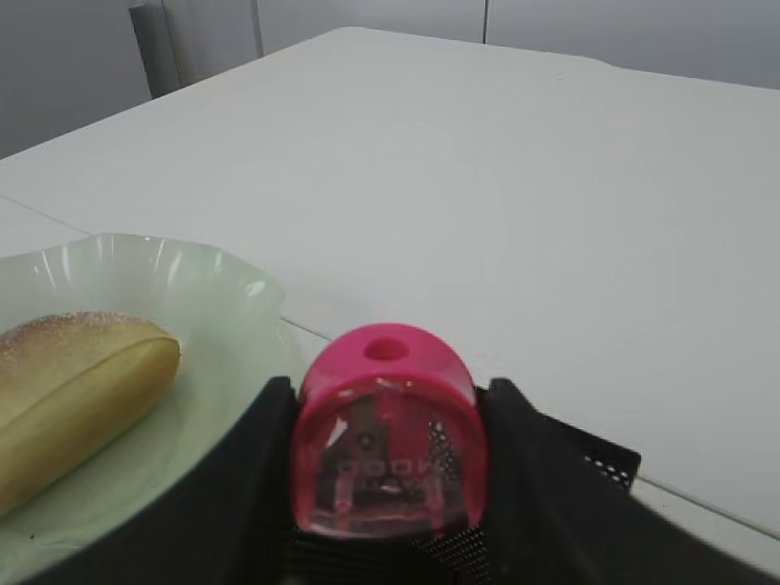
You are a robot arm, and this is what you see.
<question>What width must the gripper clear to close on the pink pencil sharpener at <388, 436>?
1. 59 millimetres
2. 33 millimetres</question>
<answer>2.</answer>
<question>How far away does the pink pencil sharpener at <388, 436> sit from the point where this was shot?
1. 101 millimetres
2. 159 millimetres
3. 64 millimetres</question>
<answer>1.</answer>
